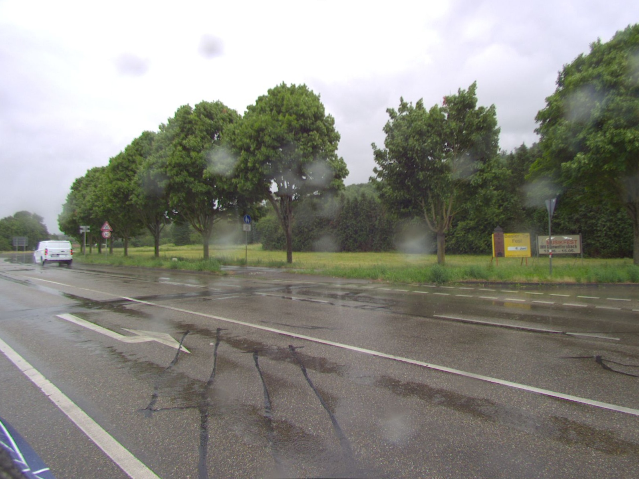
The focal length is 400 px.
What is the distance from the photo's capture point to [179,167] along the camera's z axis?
27379 millimetres

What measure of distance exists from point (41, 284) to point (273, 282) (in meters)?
9.05

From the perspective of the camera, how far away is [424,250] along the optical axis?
4988 cm

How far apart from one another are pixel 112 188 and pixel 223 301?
98.5ft

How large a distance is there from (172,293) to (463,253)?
3799 cm

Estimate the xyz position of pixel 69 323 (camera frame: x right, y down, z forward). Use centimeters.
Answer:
(-467, 153, 750)

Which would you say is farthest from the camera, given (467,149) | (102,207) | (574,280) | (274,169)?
(102,207)

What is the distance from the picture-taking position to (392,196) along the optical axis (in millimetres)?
20656

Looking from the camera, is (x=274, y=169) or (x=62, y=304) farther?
(x=274, y=169)

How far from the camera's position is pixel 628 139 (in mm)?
16010

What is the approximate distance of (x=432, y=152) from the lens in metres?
19.4

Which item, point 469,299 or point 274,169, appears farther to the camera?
point 274,169

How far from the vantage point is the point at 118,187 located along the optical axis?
115 feet

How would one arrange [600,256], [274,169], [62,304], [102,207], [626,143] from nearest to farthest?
[62,304]
[626,143]
[274,169]
[600,256]
[102,207]

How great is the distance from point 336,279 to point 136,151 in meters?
28.0

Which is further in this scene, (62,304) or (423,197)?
(423,197)

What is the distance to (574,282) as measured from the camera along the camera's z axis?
14.1 m

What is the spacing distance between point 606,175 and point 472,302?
1105 cm

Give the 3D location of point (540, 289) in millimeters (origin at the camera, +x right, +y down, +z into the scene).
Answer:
(7879, 1756, 14120)

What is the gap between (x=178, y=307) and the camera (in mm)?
9352

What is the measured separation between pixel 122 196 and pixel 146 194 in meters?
7.62

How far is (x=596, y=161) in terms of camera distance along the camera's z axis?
1737 centimetres

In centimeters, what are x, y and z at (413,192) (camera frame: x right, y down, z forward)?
(491, -238, 2076)
